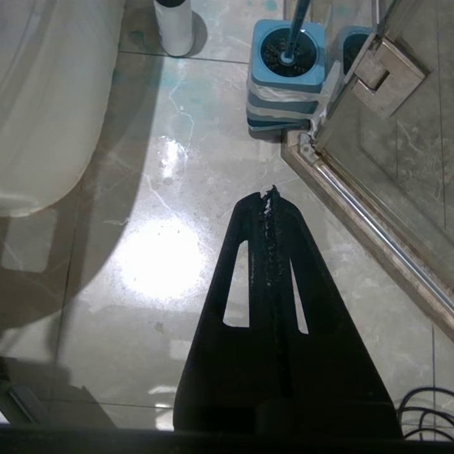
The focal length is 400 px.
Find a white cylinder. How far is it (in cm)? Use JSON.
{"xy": [176, 24], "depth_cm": 64.7}
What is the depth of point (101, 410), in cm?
58.1
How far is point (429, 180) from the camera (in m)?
0.50
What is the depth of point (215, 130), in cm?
68.7
